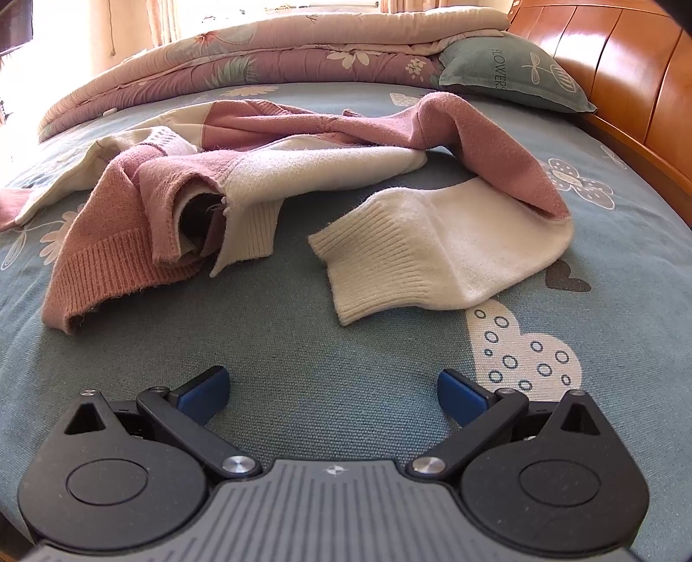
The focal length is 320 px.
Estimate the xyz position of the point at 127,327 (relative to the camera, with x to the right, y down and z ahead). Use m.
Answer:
(-0.124, 0.017, 0.162)

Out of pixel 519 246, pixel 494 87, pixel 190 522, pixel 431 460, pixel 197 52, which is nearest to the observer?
pixel 190 522

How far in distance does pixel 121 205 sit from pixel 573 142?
0.73m

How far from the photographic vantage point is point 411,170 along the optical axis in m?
0.28

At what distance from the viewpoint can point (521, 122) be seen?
1.668 feet

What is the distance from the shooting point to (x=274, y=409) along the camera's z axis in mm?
134

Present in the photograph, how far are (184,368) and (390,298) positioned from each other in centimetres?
11.1

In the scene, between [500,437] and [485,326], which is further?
[485,326]

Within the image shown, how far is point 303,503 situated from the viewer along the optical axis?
1.75 inches

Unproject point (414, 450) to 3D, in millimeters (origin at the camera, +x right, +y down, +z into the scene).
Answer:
(32, 63, 120)

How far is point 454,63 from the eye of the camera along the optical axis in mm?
590

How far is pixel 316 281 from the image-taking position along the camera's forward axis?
0.618 ft

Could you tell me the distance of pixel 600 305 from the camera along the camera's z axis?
16.9cm

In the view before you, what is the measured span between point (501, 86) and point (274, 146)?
63.8 centimetres

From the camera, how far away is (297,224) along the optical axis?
0.23 m

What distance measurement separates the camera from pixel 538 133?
1.533 feet

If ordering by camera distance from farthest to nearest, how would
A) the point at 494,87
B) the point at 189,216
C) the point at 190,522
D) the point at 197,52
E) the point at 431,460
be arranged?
the point at 197,52 > the point at 494,87 > the point at 189,216 > the point at 431,460 > the point at 190,522

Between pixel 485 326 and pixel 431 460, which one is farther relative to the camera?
pixel 485 326

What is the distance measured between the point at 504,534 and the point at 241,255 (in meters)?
0.18

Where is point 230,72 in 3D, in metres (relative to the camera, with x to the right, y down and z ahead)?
(-0.307, -0.654, 0.727)

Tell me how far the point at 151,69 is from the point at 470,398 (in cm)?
119.3

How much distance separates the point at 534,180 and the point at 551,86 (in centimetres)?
65.1

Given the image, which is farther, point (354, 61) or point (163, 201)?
point (354, 61)
